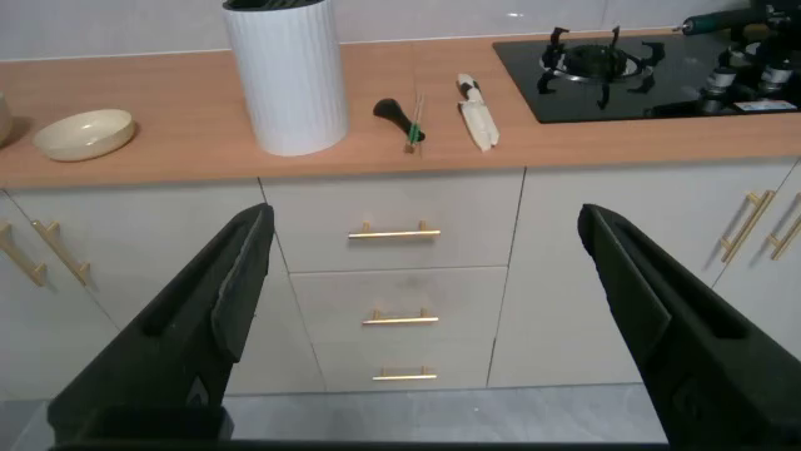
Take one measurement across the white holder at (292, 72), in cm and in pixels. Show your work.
Actual size: about 12.8 cm
Edges: (242, 81), (340, 65)
Size in pixels = sqrt((340 - 242)^2 + (81 - 65)^2) = 99 px
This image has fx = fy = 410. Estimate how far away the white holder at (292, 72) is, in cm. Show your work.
Distance = focal length * actual size / size in pixels = 410 * 12.8 / 99 = 53.0 cm
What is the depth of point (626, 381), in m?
0.969
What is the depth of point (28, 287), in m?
0.759
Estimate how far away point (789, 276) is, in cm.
73.6
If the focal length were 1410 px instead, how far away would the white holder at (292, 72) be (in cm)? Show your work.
Distance = focal length * actual size / size in pixels = 1410 * 12.8 / 99 = 182.3 cm
